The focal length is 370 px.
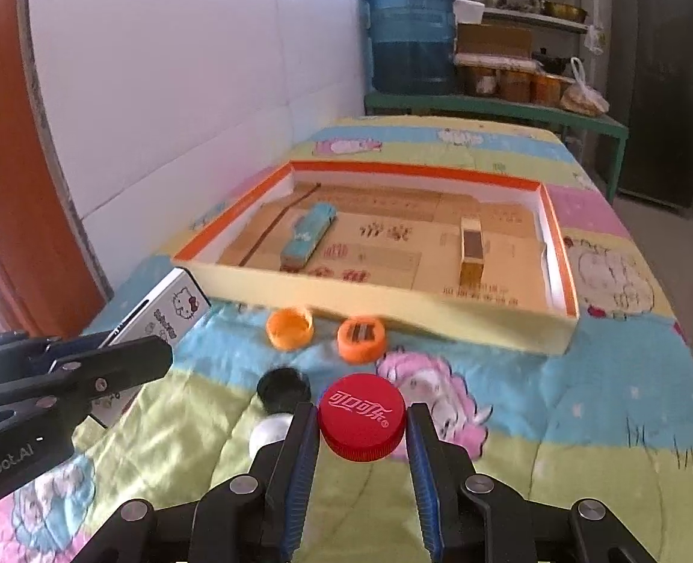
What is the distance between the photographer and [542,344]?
0.677 feet

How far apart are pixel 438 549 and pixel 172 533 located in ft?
0.19

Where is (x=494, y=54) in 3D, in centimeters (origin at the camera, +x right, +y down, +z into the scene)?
(45.1, -73.6, 95.2)

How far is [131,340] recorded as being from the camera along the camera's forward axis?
139mm

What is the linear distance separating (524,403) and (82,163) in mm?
396

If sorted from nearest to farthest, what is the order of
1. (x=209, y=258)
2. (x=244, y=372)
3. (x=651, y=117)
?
(x=244, y=372) < (x=209, y=258) < (x=651, y=117)

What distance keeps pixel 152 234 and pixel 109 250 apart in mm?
62

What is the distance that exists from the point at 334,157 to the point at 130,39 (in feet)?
1.16

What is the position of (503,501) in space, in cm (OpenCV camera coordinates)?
(3.4, 4.7, 6.4)

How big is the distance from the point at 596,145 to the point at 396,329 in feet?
7.97

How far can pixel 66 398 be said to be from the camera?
88 millimetres

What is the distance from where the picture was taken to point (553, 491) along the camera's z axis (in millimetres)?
140

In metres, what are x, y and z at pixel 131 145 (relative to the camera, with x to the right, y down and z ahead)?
(-0.222, -0.145, 0.320)

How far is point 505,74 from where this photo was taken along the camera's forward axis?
932mm

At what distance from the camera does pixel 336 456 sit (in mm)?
172

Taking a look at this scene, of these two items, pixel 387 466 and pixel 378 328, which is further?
pixel 378 328

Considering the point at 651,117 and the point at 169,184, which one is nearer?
the point at 169,184

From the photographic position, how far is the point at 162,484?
0.530 ft

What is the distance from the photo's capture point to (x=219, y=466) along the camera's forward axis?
17.1 cm

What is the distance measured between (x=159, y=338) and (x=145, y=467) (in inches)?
3.60

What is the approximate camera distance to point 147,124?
0.33 metres

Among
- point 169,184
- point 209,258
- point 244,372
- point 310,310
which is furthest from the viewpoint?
point 169,184

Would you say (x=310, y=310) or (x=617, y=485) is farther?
(x=310, y=310)
